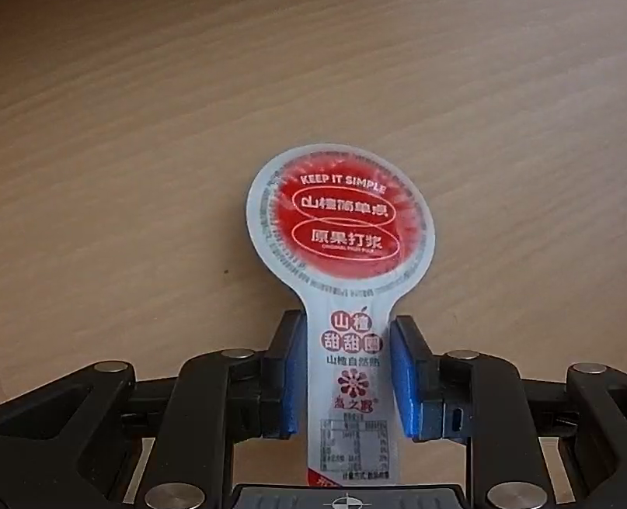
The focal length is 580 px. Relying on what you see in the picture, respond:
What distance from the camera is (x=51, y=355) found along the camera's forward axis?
0.614ft

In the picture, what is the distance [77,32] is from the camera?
0.722ft

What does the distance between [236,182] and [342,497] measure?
16.1cm

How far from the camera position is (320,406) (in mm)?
139

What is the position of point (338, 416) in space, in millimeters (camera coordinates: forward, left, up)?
(139, -6, -40)

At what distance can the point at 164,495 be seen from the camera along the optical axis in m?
0.065

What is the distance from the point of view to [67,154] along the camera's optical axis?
20.7 cm

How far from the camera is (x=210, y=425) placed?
3.19 inches

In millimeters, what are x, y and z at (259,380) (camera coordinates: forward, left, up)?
(108, 10, -24)

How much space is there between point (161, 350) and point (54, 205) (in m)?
0.067

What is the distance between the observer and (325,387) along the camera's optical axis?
141 millimetres

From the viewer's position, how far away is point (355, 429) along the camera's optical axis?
139 millimetres

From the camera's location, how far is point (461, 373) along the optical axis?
104mm

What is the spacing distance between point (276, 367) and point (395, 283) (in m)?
0.056

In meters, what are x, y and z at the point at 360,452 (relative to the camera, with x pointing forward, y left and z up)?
(0.137, -0.011, -0.049)

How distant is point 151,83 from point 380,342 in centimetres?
14.1

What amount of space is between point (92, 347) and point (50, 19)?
14.2cm
